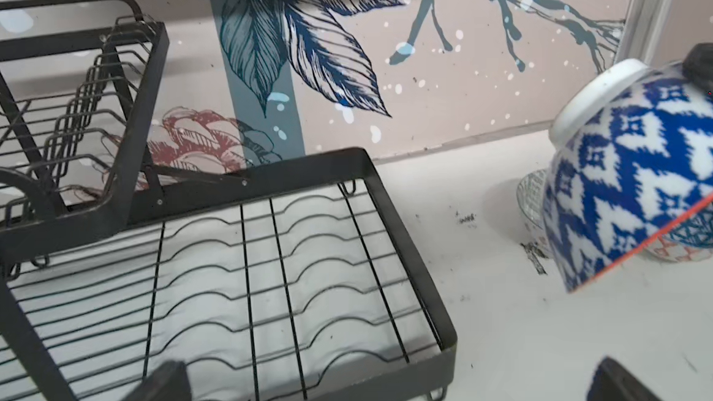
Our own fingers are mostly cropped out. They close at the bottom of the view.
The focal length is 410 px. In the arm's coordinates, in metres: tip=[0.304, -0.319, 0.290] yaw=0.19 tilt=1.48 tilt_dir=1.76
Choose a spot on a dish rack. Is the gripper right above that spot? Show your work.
Dish rack: pixel (5, 259)
Going straight down, the gripper lands: below the picture
Gap right in the picture ≈ -0.162 m
Gap up in the picture ≈ 0.075 m
Picture right, in the arm's axes = (cos(yaw), sin(yaw)) = (cos(0.19), sin(0.19)) = (0.982, 0.189)
Picture up, in the arm's axes = (-sin(yaw), cos(yaw)) = (-0.189, 0.982)
Move = gap right × picture right + gap up × picture up = -0.162 × (0.982, 0.189) + 0.075 × (-0.189, 0.982) = (-0.173, 0.043) m
Target = tip + move = (0.304, -0.319) + (-0.173, 0.043) = (0.131, -0.276) m
Distance to move = √((-0.173)² + 0.043²) = 0.178 m
Lined up (within 0.02 m)? 0.178 ≥ 0.02, so no
